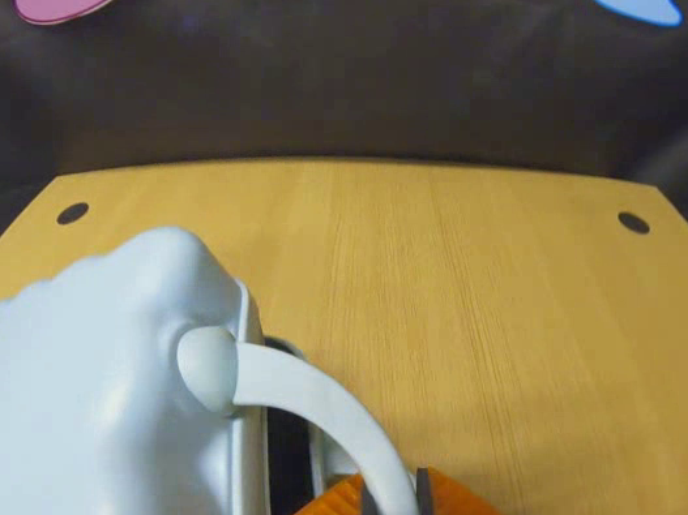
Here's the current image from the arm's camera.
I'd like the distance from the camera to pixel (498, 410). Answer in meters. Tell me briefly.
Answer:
The distance between the lens and pixel (498, 410) is 0.305 meters.
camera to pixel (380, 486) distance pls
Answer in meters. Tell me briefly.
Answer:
The distance between the lens and pixel (380, 486) is 0.108 meters.
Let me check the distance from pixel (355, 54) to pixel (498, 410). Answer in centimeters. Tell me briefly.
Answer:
Going straight from pixel (355, 54) to pixel (498, 410) covers 48.3 centimeters.
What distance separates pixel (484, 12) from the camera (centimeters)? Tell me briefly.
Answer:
In camera coordinates, pixel (484, 12) has a depth of 41.3 centimeters.
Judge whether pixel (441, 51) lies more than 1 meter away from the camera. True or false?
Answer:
false
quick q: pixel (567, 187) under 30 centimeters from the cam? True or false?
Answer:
false
